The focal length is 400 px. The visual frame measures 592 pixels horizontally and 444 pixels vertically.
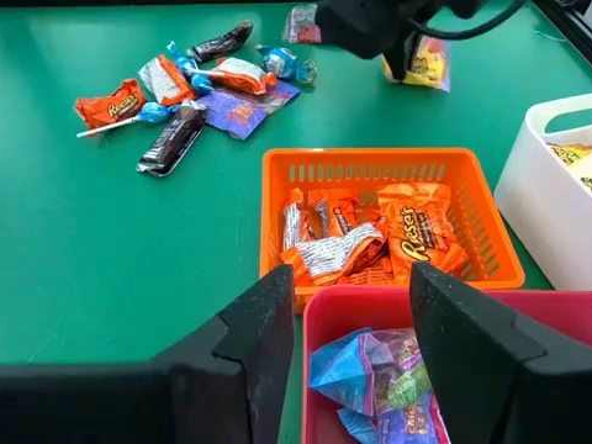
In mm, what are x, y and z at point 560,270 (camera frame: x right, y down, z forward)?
(184, 34, 271)

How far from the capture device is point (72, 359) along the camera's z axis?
0.835 feet

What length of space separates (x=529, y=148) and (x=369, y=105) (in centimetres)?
17.4

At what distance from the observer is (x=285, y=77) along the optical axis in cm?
41.7

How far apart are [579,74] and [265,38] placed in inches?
14.37

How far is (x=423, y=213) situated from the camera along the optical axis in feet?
0.901

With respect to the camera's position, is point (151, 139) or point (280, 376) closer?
point (280, 376)

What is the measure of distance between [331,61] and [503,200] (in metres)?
0.250

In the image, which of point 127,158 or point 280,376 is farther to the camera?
point 127,158

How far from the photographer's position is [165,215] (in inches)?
12.70

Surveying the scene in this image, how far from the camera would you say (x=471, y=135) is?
382mm

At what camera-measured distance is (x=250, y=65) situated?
1.336 feet

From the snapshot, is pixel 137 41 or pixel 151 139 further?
pixel 137 41

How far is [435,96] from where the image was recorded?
1.368ft

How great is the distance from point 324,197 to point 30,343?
0.217 meters

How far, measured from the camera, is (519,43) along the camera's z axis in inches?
18.98

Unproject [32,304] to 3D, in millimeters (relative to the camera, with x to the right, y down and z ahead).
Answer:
(-178, 55, 276)

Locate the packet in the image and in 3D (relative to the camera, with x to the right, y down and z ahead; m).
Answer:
[428, 64], at (0.141, -0.167, 0.421)
